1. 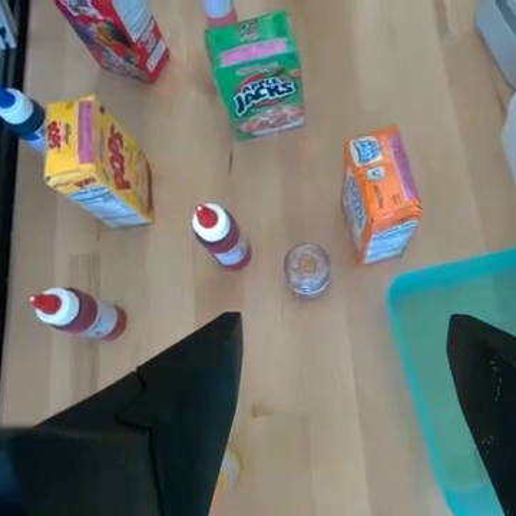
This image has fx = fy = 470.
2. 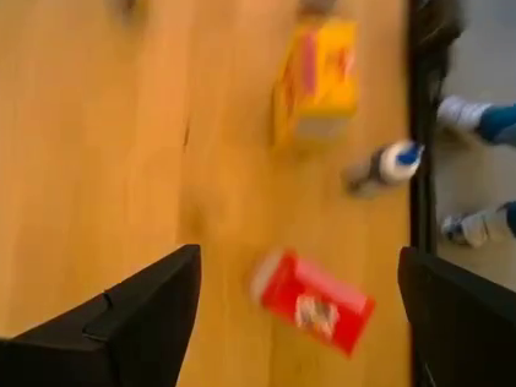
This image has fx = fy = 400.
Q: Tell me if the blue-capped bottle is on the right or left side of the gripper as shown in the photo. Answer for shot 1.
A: Left
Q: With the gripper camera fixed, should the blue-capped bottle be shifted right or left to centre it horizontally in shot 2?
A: Left
